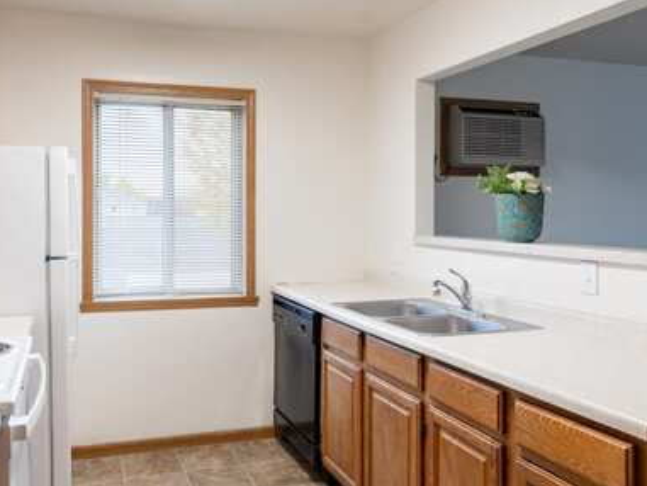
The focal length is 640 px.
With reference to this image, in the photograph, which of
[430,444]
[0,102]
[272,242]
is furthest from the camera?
[272,242]

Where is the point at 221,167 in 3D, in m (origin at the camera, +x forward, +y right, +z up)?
(3.71, -0.60, 0.45)

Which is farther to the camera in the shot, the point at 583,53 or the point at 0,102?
the point at 583,53

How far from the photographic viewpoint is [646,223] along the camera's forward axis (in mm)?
4725

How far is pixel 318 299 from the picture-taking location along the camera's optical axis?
3169 mm

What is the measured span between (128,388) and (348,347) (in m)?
1.40

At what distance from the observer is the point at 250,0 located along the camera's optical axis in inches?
121

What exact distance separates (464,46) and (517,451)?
1878mm

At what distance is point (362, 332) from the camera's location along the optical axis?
271 centimetres

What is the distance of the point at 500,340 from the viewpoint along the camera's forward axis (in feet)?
7.29

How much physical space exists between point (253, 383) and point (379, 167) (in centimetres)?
147

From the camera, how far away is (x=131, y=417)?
11.5ft

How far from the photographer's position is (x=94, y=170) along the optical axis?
339cm

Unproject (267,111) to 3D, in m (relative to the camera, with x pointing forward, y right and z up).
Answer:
(3.71, -0.33, 0.77)

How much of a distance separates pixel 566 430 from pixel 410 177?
6.60ft

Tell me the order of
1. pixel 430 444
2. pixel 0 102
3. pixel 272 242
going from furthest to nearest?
pixel 272 242, pixel 0 102, pixel 430 444

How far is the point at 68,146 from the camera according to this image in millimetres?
3300

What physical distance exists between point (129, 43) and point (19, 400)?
7.33 ft

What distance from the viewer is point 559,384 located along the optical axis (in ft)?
5.59

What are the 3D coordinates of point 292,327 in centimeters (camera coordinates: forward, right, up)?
(342, -17, -44)

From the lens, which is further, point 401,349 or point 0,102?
point 0,102

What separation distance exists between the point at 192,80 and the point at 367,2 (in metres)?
1.06

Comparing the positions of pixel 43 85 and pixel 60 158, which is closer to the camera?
pixel 60 158
